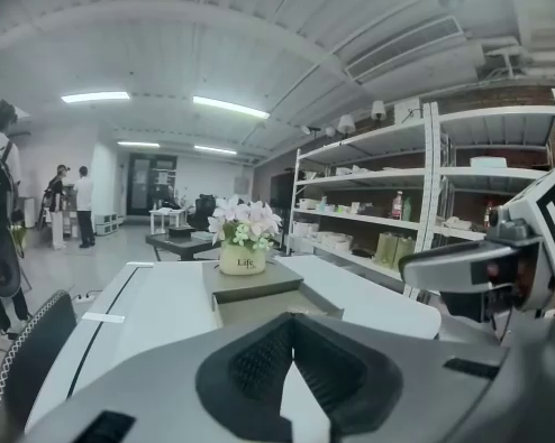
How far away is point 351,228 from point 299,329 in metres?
2.507

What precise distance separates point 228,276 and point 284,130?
4197mm

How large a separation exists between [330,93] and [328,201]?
175.6 centimetres

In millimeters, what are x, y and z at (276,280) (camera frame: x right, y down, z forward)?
(-2, 148, 406)

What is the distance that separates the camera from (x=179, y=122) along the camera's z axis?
11.490 ft

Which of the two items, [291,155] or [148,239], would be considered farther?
[291,155]

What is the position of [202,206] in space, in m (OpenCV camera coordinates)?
(-1.828, -0.370, 3.996)

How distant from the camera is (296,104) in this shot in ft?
8.953

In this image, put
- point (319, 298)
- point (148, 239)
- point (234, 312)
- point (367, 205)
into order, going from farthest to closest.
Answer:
point (367, 205) > point (148, 239) > point (319, 298) > point (234, 312)

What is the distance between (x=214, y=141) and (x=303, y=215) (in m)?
3.625

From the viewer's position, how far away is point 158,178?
4.868 meters

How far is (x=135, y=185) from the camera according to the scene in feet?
15.259

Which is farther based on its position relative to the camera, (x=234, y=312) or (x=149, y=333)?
(x=234, y=312)

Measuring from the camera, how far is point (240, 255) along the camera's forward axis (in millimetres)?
405

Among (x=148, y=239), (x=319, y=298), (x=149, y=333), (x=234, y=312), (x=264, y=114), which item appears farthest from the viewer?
(x=264, y=114)

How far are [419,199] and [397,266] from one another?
88.5 centimetres

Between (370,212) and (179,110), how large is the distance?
394.5 cm

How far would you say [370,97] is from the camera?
2.083m

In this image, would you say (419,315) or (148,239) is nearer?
(419,315)

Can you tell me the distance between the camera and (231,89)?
2.376 m

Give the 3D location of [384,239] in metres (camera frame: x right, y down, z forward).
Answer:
(0.938, 0.149, 1.320)

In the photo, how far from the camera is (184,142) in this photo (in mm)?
4614

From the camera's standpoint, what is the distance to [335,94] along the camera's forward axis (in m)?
2.250
